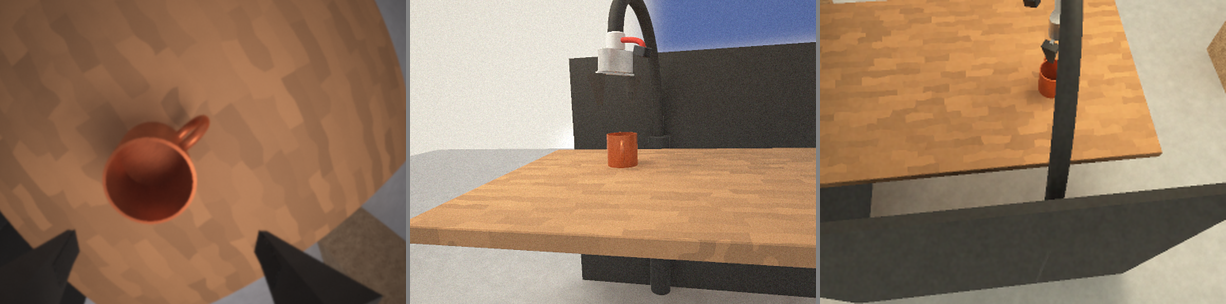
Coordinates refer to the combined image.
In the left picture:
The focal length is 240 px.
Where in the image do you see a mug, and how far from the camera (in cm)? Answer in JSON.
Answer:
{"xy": [153, 171], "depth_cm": 28.7}

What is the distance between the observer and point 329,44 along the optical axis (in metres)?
0.28

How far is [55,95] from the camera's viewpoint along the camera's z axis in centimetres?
24.3

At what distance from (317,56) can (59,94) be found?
0.34 metres

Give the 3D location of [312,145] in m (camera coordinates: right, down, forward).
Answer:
(0.158, -0.010, 0.319)

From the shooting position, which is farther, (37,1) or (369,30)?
(369,30)

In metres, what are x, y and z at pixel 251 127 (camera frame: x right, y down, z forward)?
(0.061, -0.030, 0.296)

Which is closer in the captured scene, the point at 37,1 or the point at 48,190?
the point at 37,1

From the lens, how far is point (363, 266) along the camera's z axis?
91.3cm

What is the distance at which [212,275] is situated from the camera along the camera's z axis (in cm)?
35.7

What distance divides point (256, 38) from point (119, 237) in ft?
1.06

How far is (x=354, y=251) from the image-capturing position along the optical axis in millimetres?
1020

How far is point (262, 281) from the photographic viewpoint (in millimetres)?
1328

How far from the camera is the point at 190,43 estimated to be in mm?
256

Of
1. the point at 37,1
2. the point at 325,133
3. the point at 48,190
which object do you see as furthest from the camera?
the point at 325,133

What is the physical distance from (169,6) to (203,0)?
41 mm

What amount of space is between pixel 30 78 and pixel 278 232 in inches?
16.51

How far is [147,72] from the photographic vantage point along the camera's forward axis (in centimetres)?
25.7
